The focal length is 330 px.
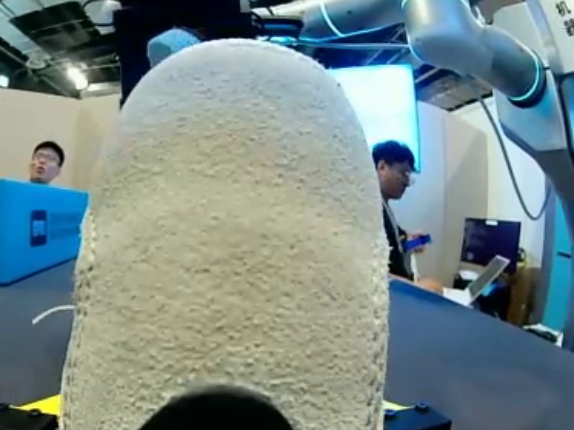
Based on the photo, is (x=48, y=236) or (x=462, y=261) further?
(x=462, y=261)

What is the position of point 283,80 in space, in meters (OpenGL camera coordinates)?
(0.001, 0.031, -0.070)

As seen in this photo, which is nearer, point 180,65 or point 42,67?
point 180,65

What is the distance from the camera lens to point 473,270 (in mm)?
2316

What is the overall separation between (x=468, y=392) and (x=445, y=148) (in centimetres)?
268.3

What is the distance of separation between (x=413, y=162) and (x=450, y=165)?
1.23 m

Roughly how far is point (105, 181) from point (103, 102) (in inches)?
114.77

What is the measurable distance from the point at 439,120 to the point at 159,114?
2.84m

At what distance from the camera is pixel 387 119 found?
1.79m

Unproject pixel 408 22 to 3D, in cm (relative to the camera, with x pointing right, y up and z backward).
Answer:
(20.9, 30.8, -42.9)

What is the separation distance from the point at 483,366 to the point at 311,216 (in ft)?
0.82

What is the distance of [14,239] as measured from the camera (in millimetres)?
319

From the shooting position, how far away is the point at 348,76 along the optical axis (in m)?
1.90

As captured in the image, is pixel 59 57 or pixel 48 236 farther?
pixel 59 57

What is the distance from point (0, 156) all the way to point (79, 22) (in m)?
3.23

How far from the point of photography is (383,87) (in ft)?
5.89

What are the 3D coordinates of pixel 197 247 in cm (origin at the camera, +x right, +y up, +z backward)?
(-1.5, -0.5, -5.4)

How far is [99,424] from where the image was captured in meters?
0.04

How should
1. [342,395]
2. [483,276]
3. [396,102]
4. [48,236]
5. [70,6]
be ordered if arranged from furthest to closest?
1. [70,6]
2. [396,102]
3. [483,276]
4. [48,236]
5. [342,395]

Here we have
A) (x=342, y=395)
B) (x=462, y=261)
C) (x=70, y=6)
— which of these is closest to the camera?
(x=342, y=395)

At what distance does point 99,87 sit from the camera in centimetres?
483.3

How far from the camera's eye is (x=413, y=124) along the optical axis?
5.656 feet

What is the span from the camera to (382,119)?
1.81m
